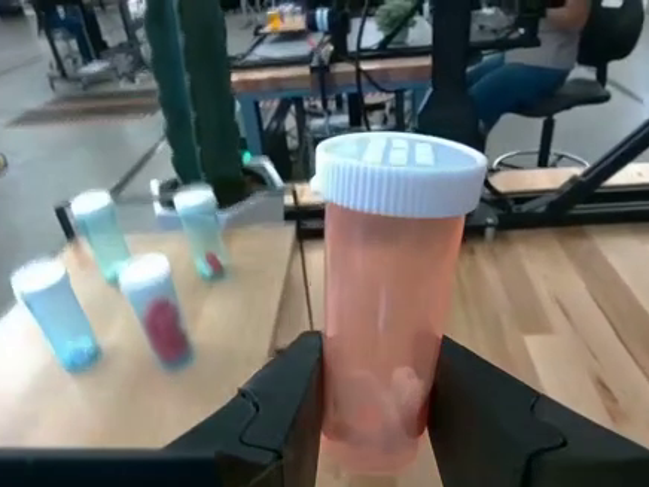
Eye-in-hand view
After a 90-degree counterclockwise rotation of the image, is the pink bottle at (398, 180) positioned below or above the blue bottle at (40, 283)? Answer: above
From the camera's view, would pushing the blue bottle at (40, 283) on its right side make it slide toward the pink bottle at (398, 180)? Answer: no
